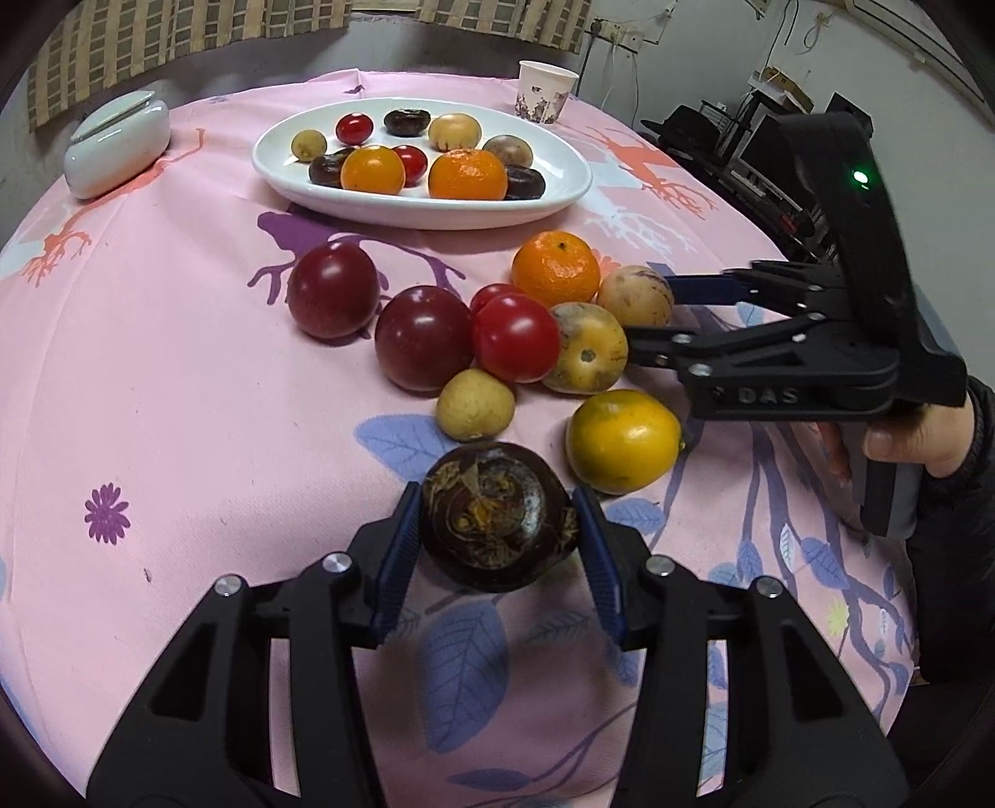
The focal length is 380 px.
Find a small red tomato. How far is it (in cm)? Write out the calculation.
Pixel: (516, 335)
Opposite edges: (472, 338), (559, 338)
Apparent span = 559 - 472 = 87 px
Physical span ~ 3.0 cm
Depth = focal length * physical span / apparent span = 380 * 3.0 / 87 = 13.1 cm
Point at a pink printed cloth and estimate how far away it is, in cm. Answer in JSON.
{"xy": [181, 441], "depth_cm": 10.8}
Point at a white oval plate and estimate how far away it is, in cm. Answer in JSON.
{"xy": [564, 172], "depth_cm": 26.7}
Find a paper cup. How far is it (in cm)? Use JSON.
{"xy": [544, 85], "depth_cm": 32.6}
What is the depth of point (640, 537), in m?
0.088
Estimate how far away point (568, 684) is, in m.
0.096
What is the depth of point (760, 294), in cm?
17.2
